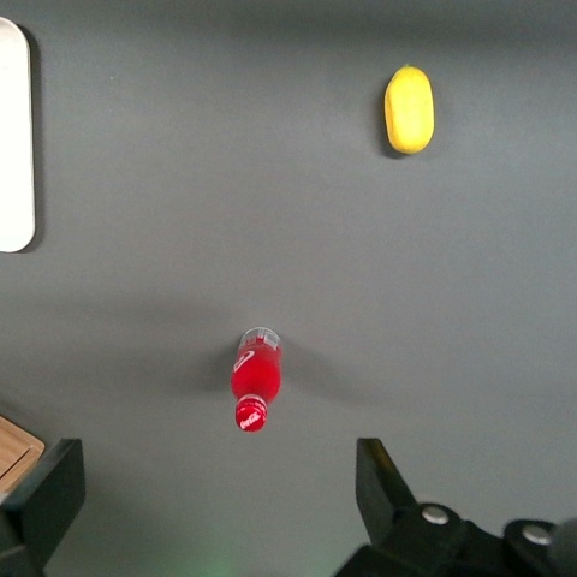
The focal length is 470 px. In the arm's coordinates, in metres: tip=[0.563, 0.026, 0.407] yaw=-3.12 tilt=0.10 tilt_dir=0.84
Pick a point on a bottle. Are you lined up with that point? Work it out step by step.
Bottle: pixel (255, 381)
Going straight down, the gripper lands at: (260, 264)
Offset right in the picture ~ 0.000 m
Offset up in the picture ~ -0.088 m
Picture right, in the arm's axes = (cos(yaw), sin(yaw)) = (cos(-3.12), sin(-3.12)) = (-1.000, -0.022)
Picture up, in the arm's axes = (-sin(yaw), cos(yaw)) = (0.022, -1.000)
Move = offset right * picture right + offset up * picture up = 0.000 * (-1.000, -0.022) + (-0.088) * (0.022, -1.000) = (-0.002, 0.088) m
Goal = tip + move = (0.563, 0.026) + (-0.002, 0.088) = (0.561, 0.114) m
Distance to move = sqrt((-0.002)**2 + 0.088**2) = 0.088 m
Lined up (within 0.02 m)? 0.088 >= 0.02, so no
